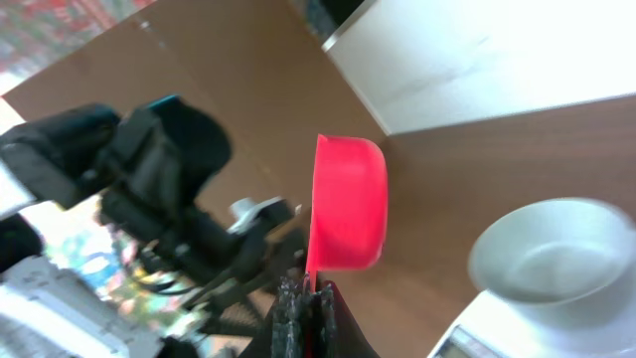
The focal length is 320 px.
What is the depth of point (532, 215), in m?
0.317
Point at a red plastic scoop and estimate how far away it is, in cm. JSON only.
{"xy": [348, 233], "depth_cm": 9.7}
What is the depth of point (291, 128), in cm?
103.9
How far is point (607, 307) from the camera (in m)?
0.227
